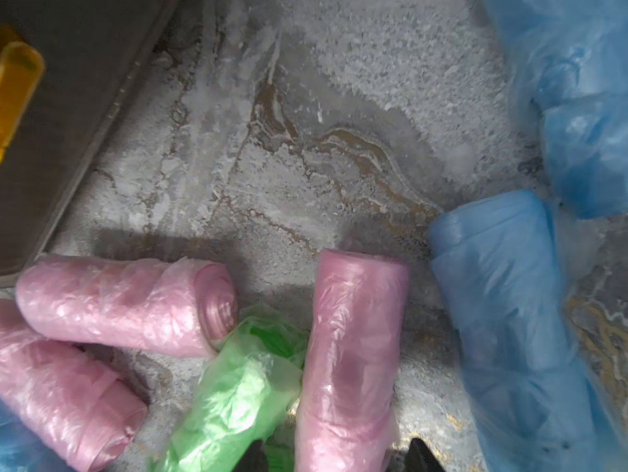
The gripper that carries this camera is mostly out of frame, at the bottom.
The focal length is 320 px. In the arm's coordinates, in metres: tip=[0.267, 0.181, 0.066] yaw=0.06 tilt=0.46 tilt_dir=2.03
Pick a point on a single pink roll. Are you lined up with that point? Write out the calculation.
Single pink roll: at (352, 344)
Spot straight below the gripper: (356, 411)
Gap right in the image ≈ -0.001 m
Gap up in the image ≈ 0.025 m
Image right, in the arm's axes = (cos(yaw), sin(yaw)) = (cos(0.06), sin(0.06)) = (0.998, 0.060)
Image up, in the arm's axes = (-sin(yaw), cos(yaw)) = (-0.060, 0.998)
Move = gap right * image right + gap up * image up = -0.001 * (0.998, 0.060) + 0.025 * (-0.060, 0.998) = (-0.002, 0.025) m
New position = tip + move = (0.267, 0.181) + (-0.002, 0.025) = (0.265, 0.206) m
Distance to move = sqrt((-0.002)^2 + 0.025^2) = 0.025 m
Lined up (within 0.02 m)? 0.025 >= 0.02, so no
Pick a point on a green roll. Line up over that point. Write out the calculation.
Green roll: at (214, 432)
Spot straight below the gripper: (356, 411)
Gap right in the image ≈ -0.060 m
Gap up in the image ≈ -0.012 m
Image right, in the arm's axes = (cos(yaw), sin(yaw)) = (cos(0.06), sin(0.06)) = (0.998, 0.060)
Image up, in the arm's axes = (-sin(yaw), cos(yaw)) = (-0.060, 0.998)
Move = gap right * image right + gap up * image up = -0.060 * (0.998, 0.060) + (-0.012) * (-0.060, 0.998) = (-0.059, -0.016) m
New position = tip + move = (0.267, 0.181) + (-0.059, -0.016) = (0.208, 0.165) m
Distance to move = sqrt((-0.059)^2 + (-0.016)^2) = 0.061 m
Lined up already (within 0.02 m)? 0.061 >= 0.02, so no
